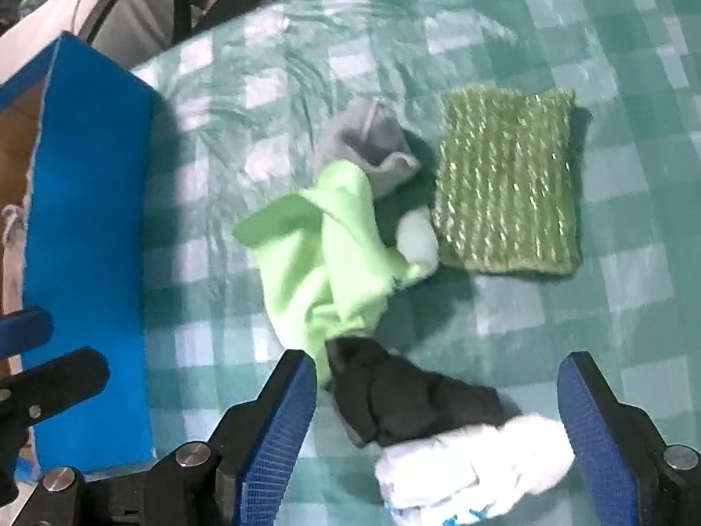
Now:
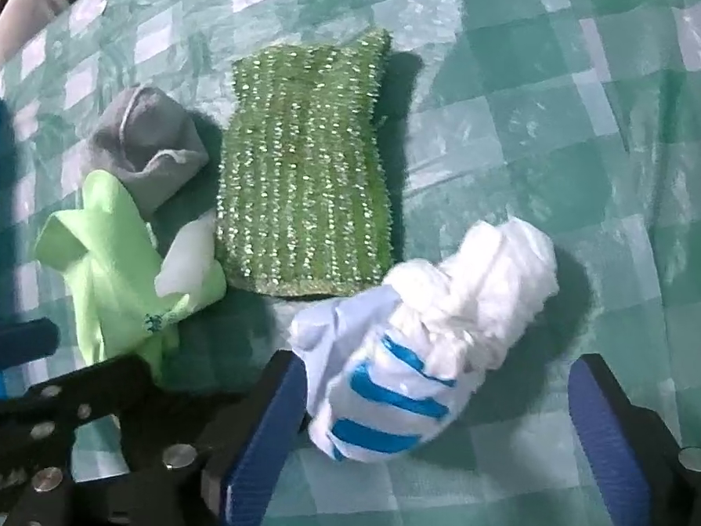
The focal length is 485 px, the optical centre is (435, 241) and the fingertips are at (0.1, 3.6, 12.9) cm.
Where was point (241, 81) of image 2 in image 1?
[454, 109]
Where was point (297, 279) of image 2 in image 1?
[506, 259]
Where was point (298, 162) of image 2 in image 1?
[510, 175]
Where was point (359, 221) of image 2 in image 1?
[556, 221]
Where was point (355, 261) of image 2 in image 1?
[553, 248]
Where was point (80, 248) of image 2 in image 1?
[298, 224]
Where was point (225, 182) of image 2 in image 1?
[443, 184]
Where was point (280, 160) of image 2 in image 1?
[494, 172]
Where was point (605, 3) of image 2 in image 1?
out of view
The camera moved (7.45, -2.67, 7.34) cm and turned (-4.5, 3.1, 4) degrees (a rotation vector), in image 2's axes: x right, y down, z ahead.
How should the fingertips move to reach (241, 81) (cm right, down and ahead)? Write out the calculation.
Same point in image 1: (454, 109)
Lens distortion: too large to triangulate
Depth by eye ≈ 19.2 cm
Right of the camera ≈ -8.5 cm
Down from the camera ≈ -7.0 cm
From the fingertips = (right, down, depth) - fingertips = (-8.5, -7.0, 19.2) - (0.1, 3.6, 12.9) = (-8.6, -10.6, 6.3) cm
Between the fingers? no
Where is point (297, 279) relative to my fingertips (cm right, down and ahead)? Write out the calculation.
Same point in image 1: (506, 259)
Lens distortion: small
Without the rotation = (506, 259) rotated by (4.5, -3.1, -4) degrees = (479, 217)
Parallax in x = 479 - 297 = 182 px
Pixels from centre = 479 - 435 = 44 px
Depth = (focal length · move right - pixels from centre · move ahead) / parallax = (485 · 7.45 - 44 · 7.34) / 182 = (3613.25 - 322.96) / 182 = 3290.29 / 182 = 18.1 cm
Right of the camera ≈ -5.3 cm
Down from the camera ≈ 1.5 cm
From the fingertips = (right, down, depth) - fingertips = (-5.3, 1.5, 18.1) - (0.1, 3.6, 12.9) = (-5.4, -2.1, 5.2) cm
Between the fingers? no
